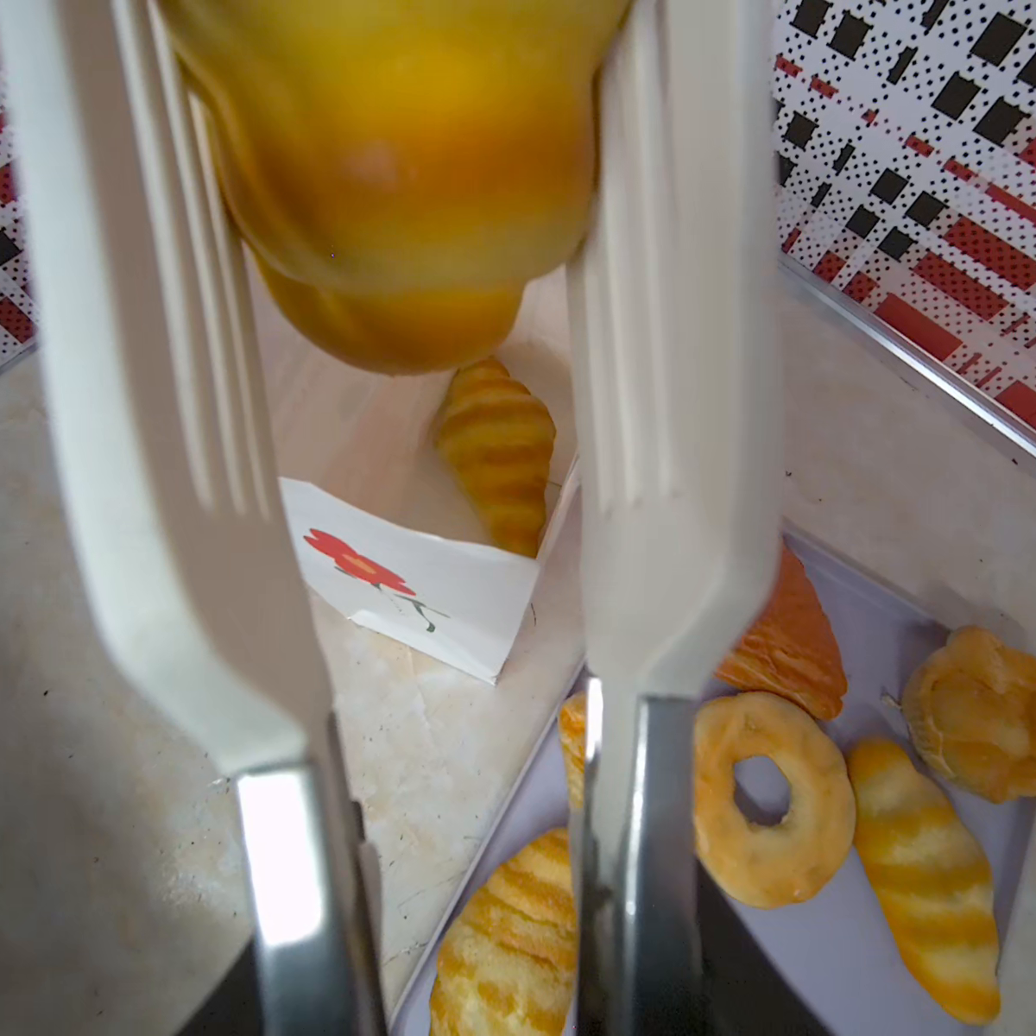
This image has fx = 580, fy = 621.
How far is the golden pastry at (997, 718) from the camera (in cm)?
32.3
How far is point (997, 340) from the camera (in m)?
0.456
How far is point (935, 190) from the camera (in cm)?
41.9
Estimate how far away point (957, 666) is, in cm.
34.3
